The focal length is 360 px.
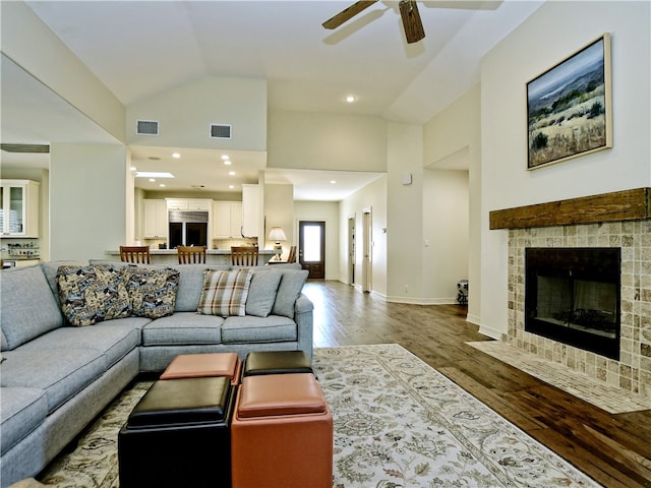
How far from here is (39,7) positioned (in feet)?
10.2

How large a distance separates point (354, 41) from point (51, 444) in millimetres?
4742

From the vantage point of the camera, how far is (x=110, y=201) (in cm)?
520

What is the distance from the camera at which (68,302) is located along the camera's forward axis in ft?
8.50

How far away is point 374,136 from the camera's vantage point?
7055mm

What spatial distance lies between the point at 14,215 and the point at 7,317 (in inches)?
247

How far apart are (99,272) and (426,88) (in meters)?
5.09

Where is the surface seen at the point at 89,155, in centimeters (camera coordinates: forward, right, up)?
(518, -345, 130)

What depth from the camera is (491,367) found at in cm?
317

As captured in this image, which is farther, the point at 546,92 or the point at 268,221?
the point at 268,221

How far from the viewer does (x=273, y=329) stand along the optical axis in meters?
2.89

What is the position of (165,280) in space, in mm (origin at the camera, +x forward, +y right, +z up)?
(3096, -1397, -315)

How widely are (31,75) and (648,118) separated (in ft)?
16.2

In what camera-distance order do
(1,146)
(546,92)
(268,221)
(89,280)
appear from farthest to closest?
(268,221) → (1,146) → (546,92) → (89,280)

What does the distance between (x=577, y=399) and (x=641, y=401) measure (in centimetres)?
41

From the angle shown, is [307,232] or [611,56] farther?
[307,232]

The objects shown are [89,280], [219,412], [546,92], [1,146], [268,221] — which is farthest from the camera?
[268,221]

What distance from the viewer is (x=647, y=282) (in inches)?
98.5

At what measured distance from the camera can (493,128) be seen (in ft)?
13.8

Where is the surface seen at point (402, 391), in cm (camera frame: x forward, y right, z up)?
(261, 57, -109)

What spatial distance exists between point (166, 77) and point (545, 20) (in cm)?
459

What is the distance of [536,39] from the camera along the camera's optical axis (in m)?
3.55
